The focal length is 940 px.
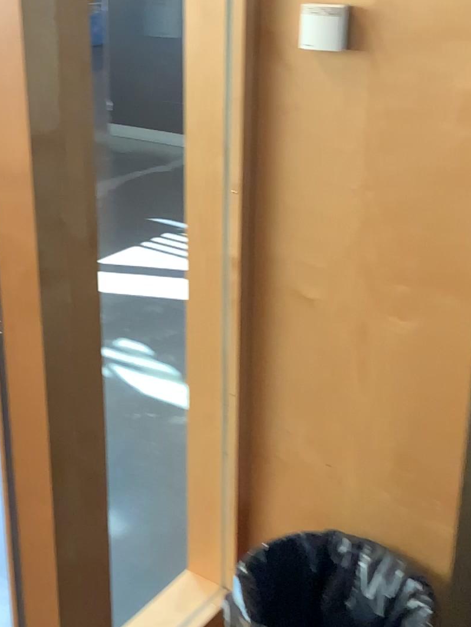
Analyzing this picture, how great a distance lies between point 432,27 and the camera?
155cm

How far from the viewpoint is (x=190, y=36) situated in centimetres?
179

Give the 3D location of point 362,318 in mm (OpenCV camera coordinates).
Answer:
(241, 10, 1819)

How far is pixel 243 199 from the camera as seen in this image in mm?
1844

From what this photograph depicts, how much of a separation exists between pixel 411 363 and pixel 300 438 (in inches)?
12.8

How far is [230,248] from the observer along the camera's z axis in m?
1.88

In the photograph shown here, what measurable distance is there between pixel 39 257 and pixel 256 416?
0.74 metres

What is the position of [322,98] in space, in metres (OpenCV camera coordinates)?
(0.16, -0.39, 1.70)

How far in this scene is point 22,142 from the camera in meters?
1.40

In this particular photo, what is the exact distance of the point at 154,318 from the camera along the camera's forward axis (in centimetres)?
205

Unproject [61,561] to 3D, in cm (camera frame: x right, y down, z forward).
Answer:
(-30, 43, 163)

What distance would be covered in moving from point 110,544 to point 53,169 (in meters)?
1.15

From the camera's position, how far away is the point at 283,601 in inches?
78.7

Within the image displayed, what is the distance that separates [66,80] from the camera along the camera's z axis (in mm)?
1341

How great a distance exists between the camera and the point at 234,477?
2114 millimetres
